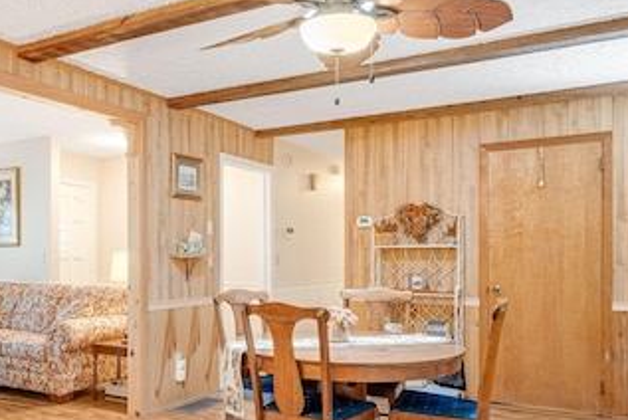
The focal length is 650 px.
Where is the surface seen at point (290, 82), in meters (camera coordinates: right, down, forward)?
(-0.19, -0.89, 4.74)

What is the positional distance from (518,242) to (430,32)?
3.23 metres

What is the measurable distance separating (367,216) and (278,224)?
1184 mm

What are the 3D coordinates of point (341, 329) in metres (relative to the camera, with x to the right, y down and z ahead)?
(0.15, 0.67, 3.60)

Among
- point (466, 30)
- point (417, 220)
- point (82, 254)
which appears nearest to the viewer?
point (466, 30)

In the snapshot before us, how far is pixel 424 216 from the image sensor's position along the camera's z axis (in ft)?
19.0

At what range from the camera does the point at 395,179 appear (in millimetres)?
6036

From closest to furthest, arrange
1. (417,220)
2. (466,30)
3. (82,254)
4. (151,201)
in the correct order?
(466,30) → (151,201) → (417,220) → (82,254)

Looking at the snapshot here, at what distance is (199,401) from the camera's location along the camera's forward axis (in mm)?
5228

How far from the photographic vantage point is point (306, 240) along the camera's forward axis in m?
7.73

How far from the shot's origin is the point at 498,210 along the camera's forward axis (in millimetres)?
5622

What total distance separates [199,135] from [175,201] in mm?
698

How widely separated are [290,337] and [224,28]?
1.81 metres

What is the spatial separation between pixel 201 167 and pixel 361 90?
4.89 ft

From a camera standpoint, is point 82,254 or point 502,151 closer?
point 502,151

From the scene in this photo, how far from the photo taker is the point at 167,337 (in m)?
4.95

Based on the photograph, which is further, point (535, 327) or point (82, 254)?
point (82, 254)

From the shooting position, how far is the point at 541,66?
15.2ft

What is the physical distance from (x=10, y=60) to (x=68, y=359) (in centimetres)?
252

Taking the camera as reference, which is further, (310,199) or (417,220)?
(310,199)

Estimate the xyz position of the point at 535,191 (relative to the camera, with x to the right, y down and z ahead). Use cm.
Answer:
(172, -12, 552)

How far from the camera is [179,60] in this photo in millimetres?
4183

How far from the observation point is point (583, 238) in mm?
5326
